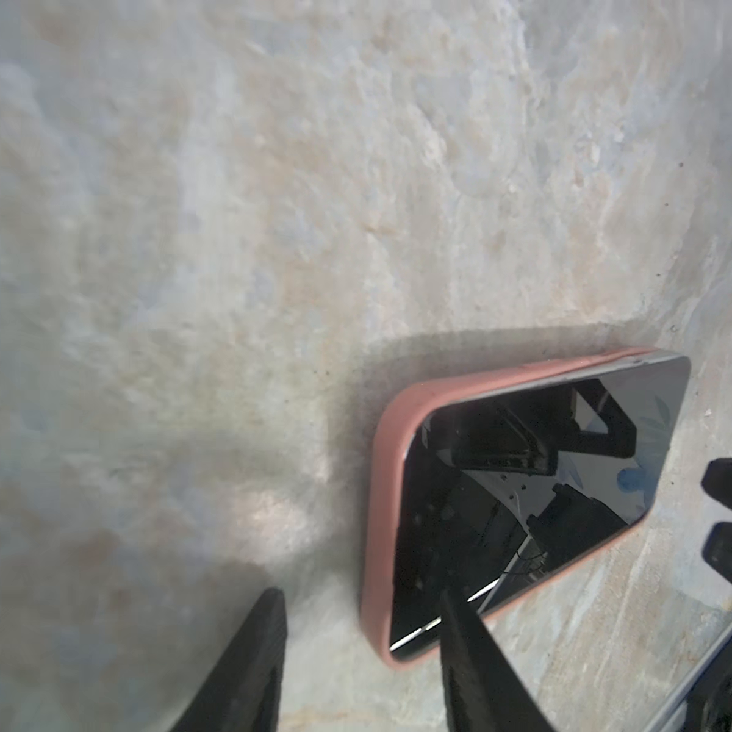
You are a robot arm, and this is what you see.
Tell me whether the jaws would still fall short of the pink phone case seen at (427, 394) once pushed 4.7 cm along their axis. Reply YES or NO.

NO

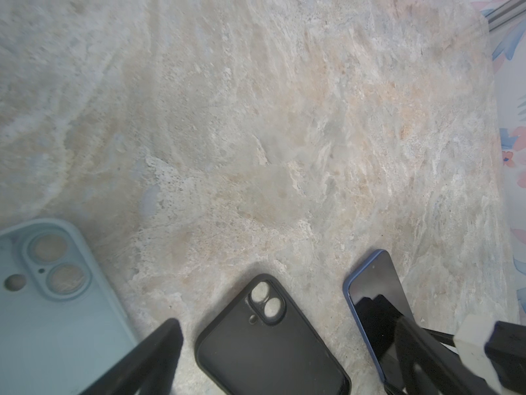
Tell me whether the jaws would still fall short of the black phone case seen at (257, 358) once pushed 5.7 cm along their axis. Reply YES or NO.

NO

